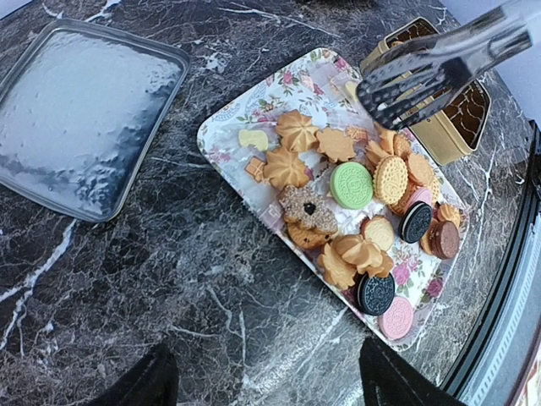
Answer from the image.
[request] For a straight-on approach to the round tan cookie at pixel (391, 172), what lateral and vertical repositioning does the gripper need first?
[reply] right 11.8 cm, then up 1.0 cm
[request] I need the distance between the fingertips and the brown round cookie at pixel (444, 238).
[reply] 26.9 cm
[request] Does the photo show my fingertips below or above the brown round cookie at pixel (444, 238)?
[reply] below
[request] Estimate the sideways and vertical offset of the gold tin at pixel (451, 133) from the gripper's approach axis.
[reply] right 22.5 cm, then up 4.6 cm
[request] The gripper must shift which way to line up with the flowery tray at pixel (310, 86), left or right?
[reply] right
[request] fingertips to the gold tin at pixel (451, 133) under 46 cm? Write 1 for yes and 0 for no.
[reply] 1
